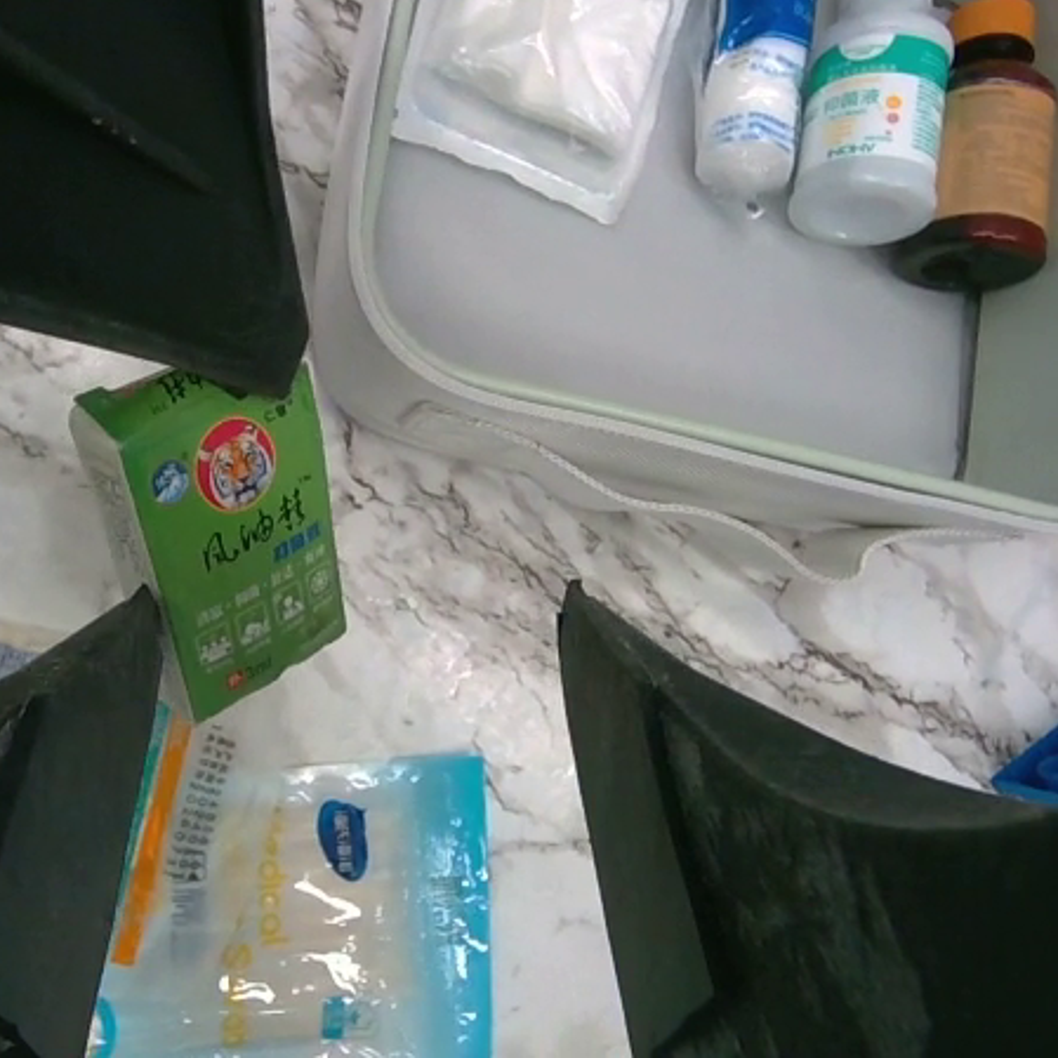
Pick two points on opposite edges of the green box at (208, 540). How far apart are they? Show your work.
True span ≈ 3.6 cm
Edges: (118, 563), (331, 510)
Span in pixels = √((331 − 118)² + (563 − 510)²) = 219 px
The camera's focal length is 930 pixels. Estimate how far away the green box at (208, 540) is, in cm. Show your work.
Depth = focal length × true span / span in pixels = 930 × 3.6 / 219 = 15.3 cm
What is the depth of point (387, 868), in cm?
28.7
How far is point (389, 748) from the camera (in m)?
0.298
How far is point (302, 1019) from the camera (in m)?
0.269
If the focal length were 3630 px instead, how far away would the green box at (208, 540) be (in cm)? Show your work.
Depth = focal length × true span / span in pixels = 3630 × 3.6 / 219 = 59.7 cm
